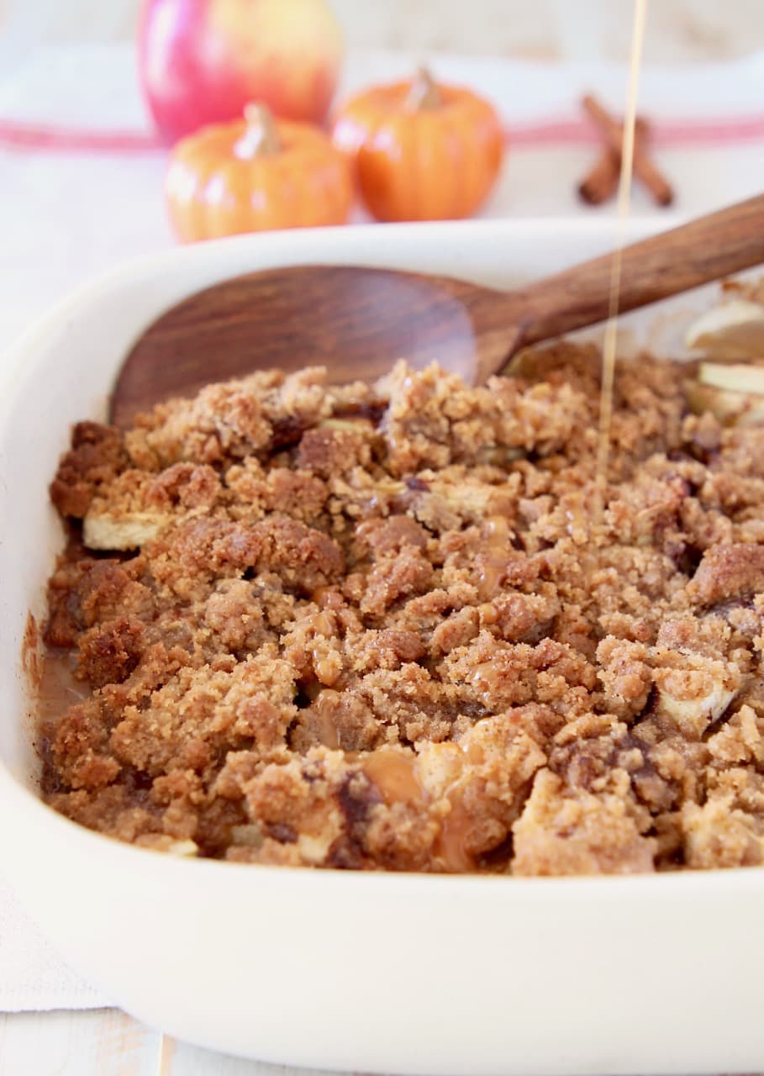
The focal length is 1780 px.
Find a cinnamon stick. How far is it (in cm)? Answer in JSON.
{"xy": [640, 150], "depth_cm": 68.9}
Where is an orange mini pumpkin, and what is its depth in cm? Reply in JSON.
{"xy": [255, 177], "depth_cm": 63.3}
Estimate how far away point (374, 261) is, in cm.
55.0
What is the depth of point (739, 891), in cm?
39.8
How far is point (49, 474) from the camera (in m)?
0.50
